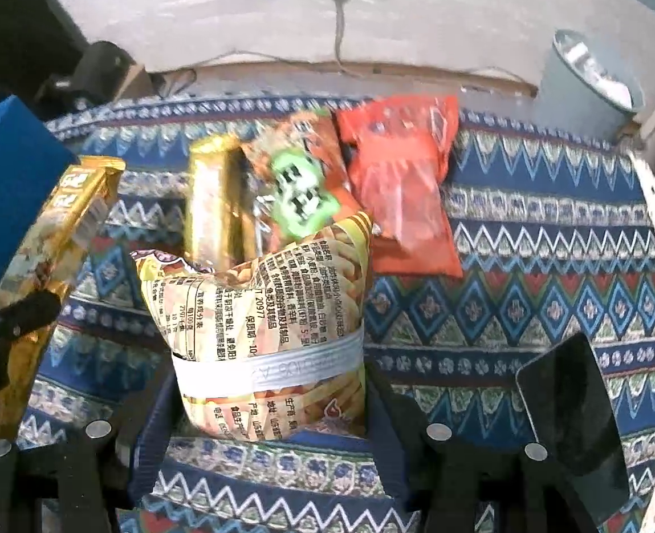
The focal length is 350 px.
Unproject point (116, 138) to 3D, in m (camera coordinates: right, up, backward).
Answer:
(-0.205, 0.131, -0.288)

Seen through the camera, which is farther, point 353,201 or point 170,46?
point 170,46

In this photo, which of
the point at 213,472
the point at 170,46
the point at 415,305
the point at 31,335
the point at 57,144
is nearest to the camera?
the point at 31,335

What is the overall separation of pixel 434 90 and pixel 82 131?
784 mm

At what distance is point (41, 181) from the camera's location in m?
0.258

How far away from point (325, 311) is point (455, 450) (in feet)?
0.155

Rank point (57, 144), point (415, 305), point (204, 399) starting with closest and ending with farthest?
point (204, 399)
point (415, 305)
point (57, 144)

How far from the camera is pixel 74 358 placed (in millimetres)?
220

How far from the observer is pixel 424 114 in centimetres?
23.4

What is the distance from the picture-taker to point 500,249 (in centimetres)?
25.2

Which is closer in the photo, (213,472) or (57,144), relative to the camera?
(213,472)

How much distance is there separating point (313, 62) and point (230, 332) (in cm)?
90.9

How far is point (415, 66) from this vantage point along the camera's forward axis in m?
0.776

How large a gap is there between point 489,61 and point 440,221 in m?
0.766

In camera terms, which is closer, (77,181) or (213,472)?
(77,181)

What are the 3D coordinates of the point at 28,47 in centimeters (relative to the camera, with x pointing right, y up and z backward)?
(-70.2, 56.5, -50.2)

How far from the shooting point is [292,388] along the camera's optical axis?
0.272 ft

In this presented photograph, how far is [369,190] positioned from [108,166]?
16.9 cm

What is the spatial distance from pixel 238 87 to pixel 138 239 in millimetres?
731

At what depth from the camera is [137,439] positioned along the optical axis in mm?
63

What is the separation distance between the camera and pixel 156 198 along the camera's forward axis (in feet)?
0.897

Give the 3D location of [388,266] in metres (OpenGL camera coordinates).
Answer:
(0.042, 0.000, -0.238)

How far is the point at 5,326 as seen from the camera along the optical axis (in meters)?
0.110
